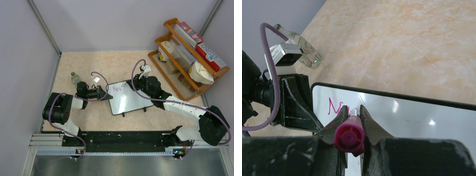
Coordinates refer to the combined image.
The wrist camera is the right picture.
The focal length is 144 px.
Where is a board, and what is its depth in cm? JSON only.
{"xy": [410, 117], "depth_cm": 17.9}
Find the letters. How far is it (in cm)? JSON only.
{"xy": [332, 106], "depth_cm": 24.7}
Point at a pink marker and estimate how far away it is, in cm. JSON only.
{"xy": [349, 137], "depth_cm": 7.3}
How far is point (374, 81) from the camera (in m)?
0.382
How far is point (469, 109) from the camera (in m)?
0.144
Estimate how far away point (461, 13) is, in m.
0.358
